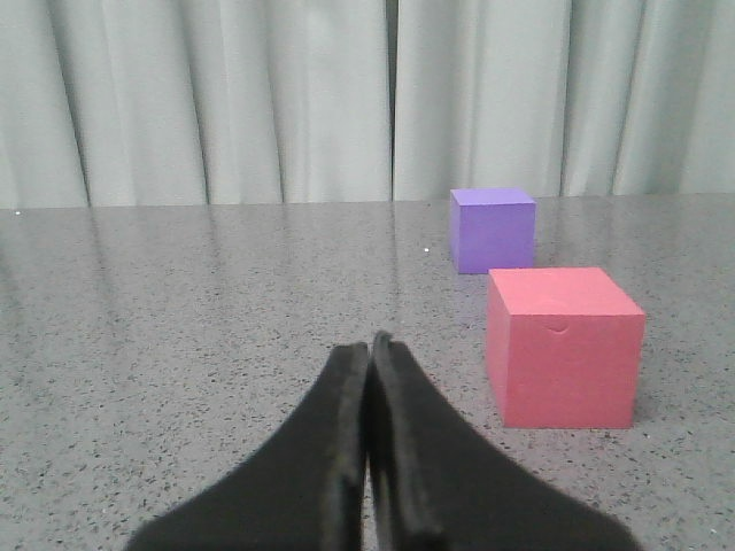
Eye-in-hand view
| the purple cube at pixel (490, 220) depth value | 45.2 centimeters |
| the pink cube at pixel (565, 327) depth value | 25.7 centimeters |
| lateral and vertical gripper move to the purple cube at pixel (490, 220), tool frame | Right: 10.3 centimeters / down: 6.3 centimeters |
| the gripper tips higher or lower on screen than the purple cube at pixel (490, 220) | Lower |
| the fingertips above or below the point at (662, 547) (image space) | Above |
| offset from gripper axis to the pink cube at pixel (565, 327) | Right: 9.1 centimeters / down: 5.0 centimeters |
